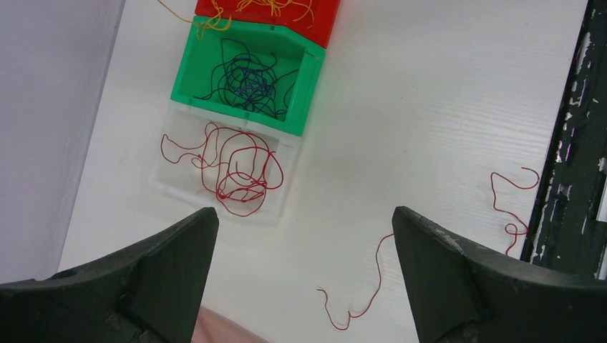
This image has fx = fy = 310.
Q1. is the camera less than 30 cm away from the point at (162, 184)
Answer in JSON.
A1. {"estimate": false}

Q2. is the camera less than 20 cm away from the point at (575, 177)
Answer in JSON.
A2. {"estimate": false}

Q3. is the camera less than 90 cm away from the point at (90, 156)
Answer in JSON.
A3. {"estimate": true}

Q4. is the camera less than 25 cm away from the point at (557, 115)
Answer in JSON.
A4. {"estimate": false}

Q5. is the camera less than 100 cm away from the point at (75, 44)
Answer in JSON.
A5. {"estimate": true}

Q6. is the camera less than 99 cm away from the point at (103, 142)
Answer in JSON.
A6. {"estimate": true}

